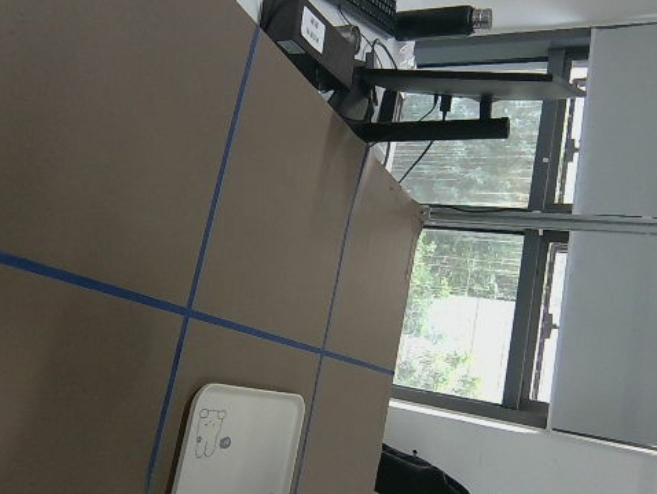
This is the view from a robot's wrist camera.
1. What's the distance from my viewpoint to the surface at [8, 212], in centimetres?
55.2 centimetres
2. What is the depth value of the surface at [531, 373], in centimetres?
270.6 centimetres
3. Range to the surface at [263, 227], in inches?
36.3 inches
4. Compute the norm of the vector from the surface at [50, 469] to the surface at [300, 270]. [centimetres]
51.1 centimetres
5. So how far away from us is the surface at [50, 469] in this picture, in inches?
24.1 inches
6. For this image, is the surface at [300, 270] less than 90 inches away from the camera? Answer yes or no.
Yes
